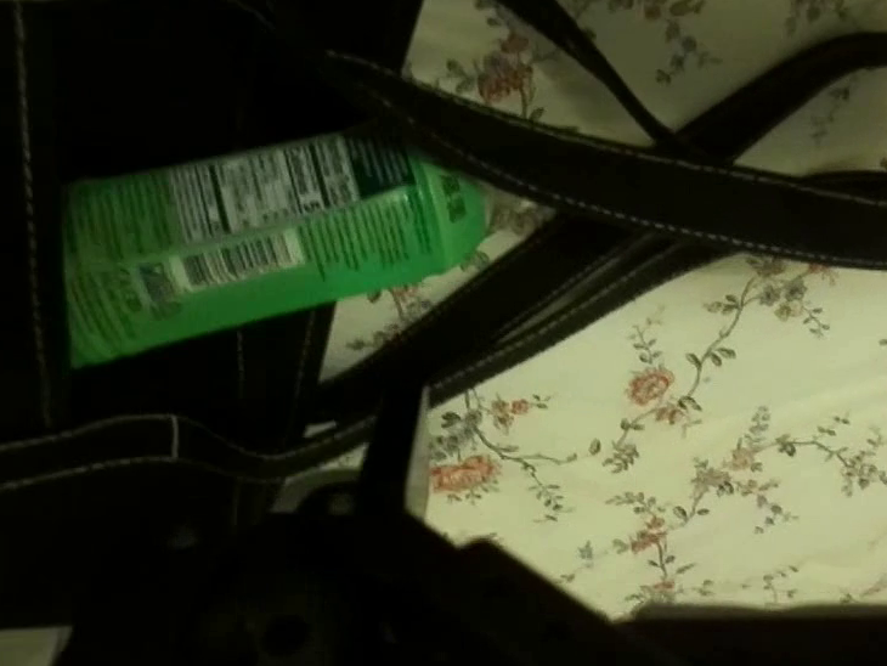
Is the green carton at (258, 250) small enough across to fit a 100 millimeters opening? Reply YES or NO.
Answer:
YES
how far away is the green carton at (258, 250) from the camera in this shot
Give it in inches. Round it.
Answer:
Its depth is about 12 inches.
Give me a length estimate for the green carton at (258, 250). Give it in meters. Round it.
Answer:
About 0.15 meters, I think.
